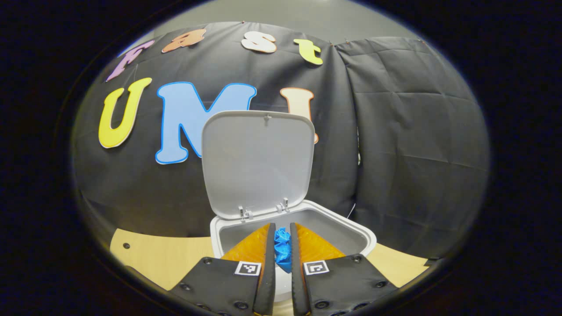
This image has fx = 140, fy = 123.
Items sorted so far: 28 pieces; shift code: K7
Say which is more distant from the camera: the grey desktop bin seen at column 355, row 235 or the spot at column 311, row 214.

I think the spot at column 311, row 214.

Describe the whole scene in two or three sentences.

A two-fingered gripper reaches toward an open pale container on a light wooden surface, with something crumpled and blue between its fingers. Behind it hangs a dark cloth decorated with large colourful letters. The view is round, with black around the edges.

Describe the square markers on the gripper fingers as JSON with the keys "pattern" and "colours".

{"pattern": "blocky printed tag", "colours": ["black", "white"]}

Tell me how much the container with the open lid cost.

Can't tell from the photo.

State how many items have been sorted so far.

28 pieces

